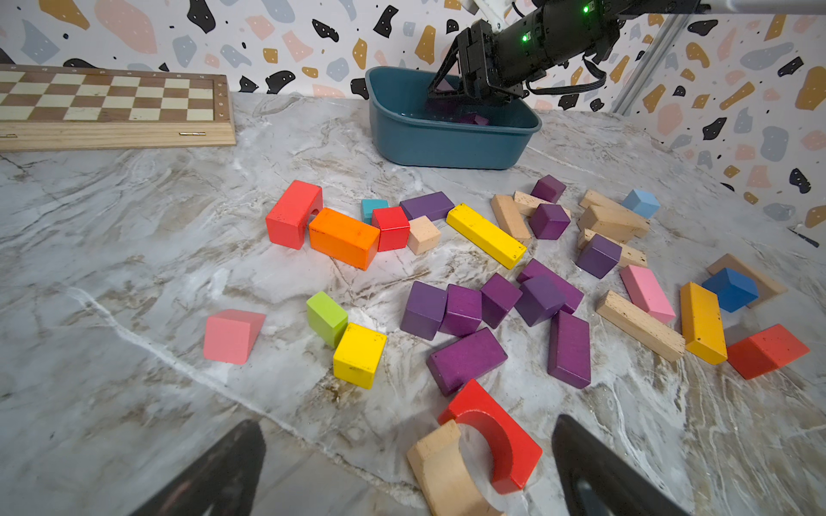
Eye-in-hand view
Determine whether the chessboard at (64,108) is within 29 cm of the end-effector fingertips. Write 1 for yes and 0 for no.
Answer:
0
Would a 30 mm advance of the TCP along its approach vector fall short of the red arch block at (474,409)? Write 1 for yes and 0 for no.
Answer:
1
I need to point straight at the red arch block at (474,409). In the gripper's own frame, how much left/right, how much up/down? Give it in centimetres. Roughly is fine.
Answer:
Right 4 cm and down 7 cm
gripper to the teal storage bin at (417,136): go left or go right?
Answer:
Right
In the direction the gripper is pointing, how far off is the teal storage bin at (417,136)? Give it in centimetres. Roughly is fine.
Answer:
About 32 cm
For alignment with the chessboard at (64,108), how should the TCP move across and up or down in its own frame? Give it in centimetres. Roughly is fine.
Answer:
Left 33 cm and up 9 cm
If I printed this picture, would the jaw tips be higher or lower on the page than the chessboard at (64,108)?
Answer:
Lower
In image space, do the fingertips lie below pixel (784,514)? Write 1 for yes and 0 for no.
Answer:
0
